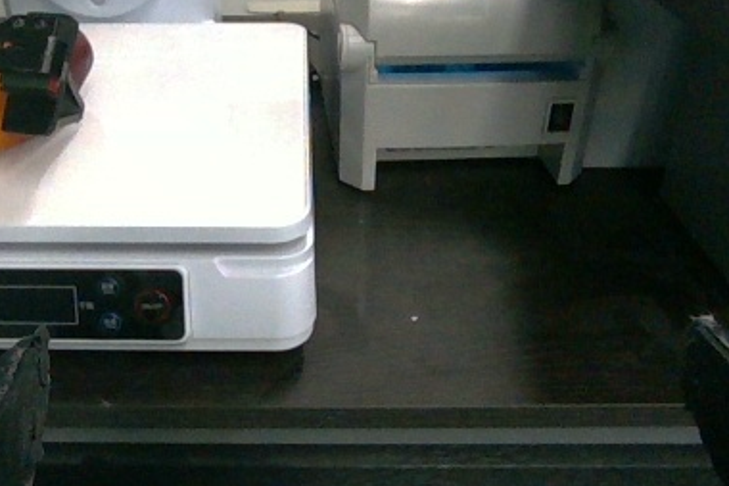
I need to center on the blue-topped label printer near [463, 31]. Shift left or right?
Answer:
right
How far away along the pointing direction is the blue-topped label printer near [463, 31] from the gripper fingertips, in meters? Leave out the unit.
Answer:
0.405
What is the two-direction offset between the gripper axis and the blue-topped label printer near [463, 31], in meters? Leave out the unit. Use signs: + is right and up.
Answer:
[0.100, -0.097]
